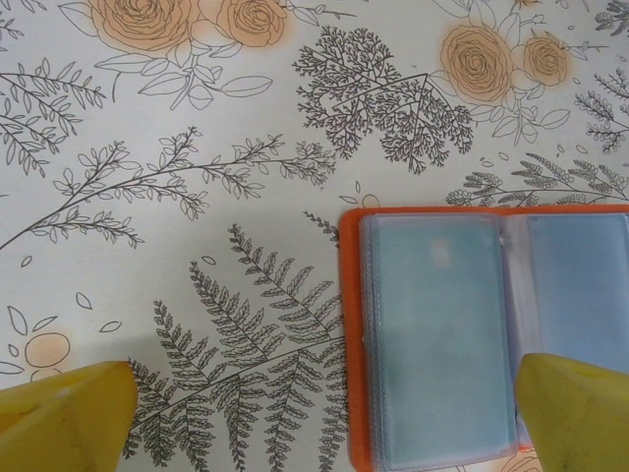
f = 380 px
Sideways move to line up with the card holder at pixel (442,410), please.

right: 4 cm

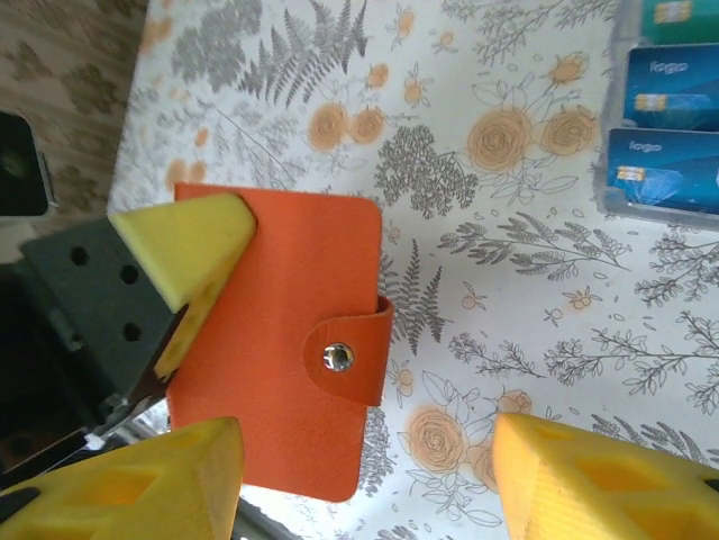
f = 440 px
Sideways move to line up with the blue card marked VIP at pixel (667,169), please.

right: 14 cm

